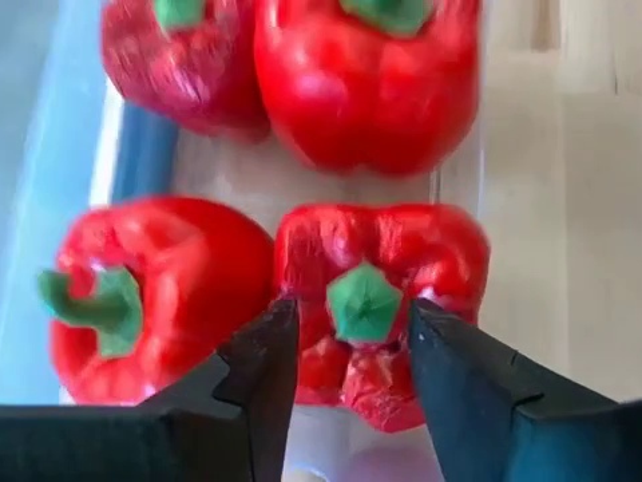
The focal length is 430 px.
Q: Could you estimate how far the red bell pepper at (385, 301) is from the camera?
A: 4.2 in
